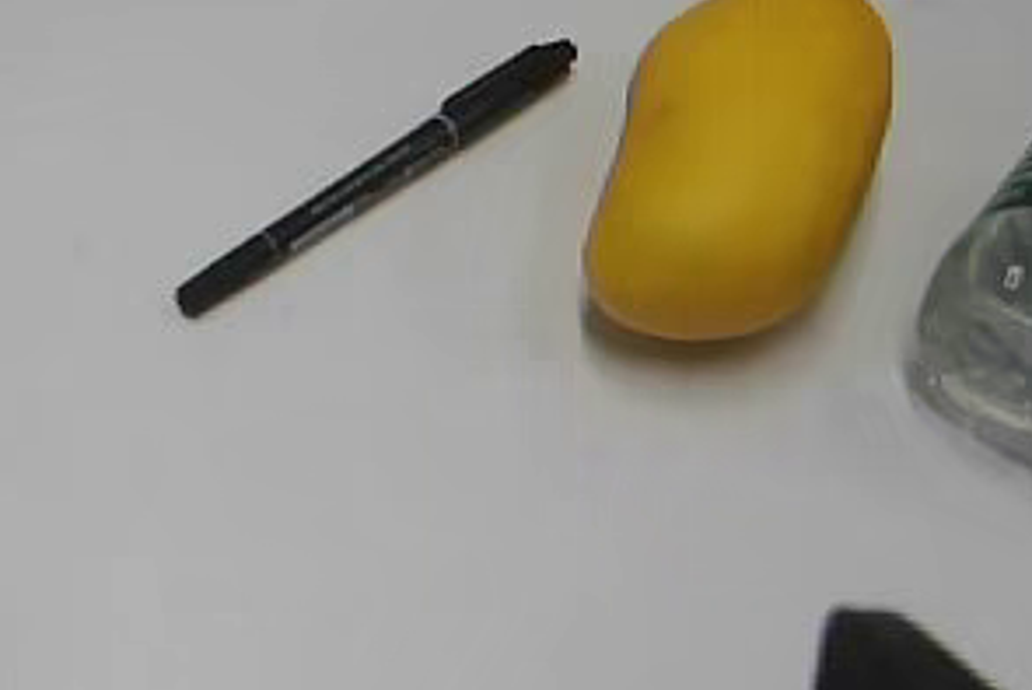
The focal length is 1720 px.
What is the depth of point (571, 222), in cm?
46.0
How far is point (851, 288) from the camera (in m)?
0.45
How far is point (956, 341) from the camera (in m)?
0.41
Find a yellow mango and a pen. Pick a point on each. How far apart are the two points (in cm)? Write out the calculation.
Yellow mango: pixel (760, 89), depth ≈ 41.8 cm
Pen: pixel (512, 85), depth ≈ 47.7 cm
Gap across the image ≈ 5.5 cm
Depth gap = 47.7 - 41.8 = 5.9 cm
Distance = sqrt(gap across the image^2 + depth gap^2) = sqrt(5.5^2 + 5.9^2) = 8.1 cm
